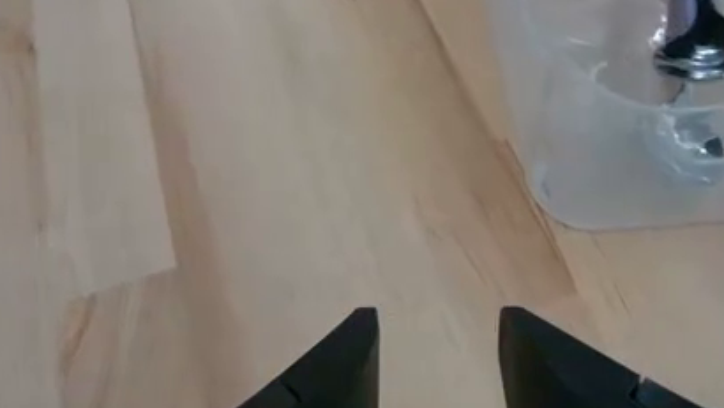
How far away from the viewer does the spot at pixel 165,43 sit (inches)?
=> 11.2in
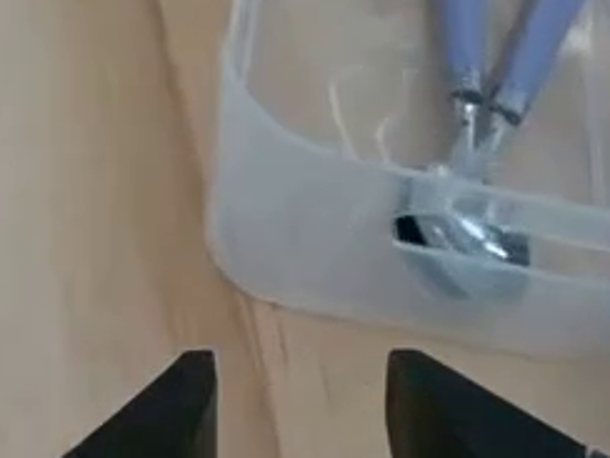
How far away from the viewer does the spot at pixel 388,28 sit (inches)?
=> 10.9in
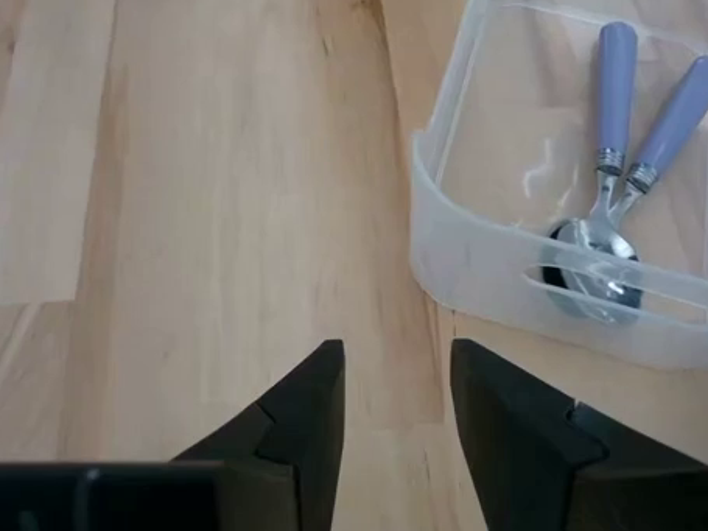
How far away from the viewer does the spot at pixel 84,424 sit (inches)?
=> 7.1in
